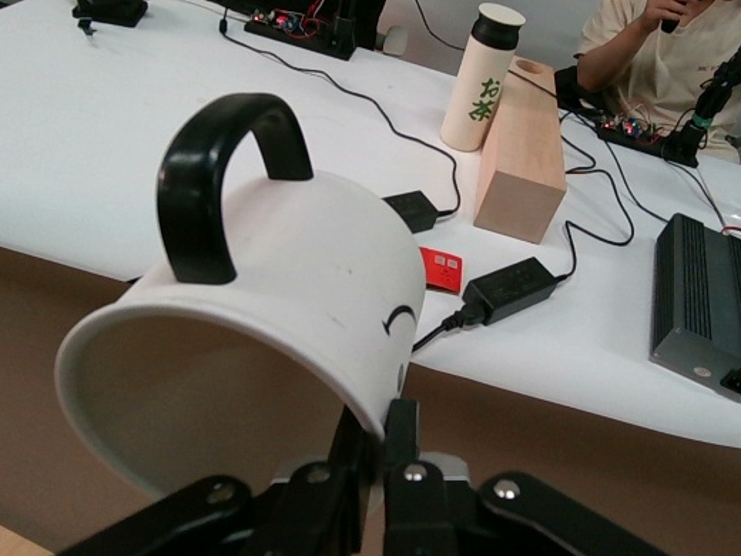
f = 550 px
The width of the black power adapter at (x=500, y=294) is 1.9 inches.
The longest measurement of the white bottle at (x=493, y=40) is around 8.4 inches.
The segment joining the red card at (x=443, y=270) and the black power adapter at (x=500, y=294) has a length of 2.9 inches.
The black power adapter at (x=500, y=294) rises 1.0 inches from the table.
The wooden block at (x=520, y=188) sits 26.9 inches from the camera.
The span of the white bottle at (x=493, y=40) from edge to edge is 2.5 inches.
